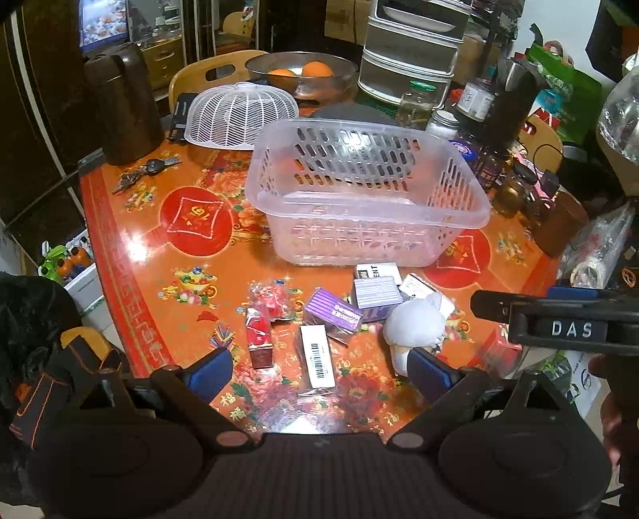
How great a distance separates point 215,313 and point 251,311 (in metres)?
0.090

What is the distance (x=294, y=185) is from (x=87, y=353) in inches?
26.71

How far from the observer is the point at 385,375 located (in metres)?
0.333

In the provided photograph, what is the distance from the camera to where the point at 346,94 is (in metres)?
0.698

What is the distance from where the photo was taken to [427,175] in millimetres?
443

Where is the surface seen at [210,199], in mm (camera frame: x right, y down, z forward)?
(-182, -139, 463)

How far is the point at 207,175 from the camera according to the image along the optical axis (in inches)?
19.57

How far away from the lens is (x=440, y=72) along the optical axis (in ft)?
1.755

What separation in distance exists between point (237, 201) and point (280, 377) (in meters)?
0.292

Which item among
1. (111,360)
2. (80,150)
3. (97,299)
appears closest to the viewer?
(111,360)

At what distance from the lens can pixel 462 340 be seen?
363 mm

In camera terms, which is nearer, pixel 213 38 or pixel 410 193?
pixel 410 193

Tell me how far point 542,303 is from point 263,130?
14.73 inches

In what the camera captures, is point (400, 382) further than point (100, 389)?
Yes

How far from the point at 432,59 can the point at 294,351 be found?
0.691m

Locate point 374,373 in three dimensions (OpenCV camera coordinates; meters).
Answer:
(0.064, 0.106, 0.334)

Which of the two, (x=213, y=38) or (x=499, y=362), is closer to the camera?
(x=499, y=362)

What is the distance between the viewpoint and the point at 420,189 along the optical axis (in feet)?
1.531

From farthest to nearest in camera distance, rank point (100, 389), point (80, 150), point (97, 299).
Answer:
point (97, 299)
point (80, 150)
point (100, 389)

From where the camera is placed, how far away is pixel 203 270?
0.388 m

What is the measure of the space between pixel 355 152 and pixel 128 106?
1.508ft

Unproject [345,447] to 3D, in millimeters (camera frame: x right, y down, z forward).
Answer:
(6, 36, 57)

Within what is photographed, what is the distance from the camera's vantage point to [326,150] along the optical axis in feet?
1.374
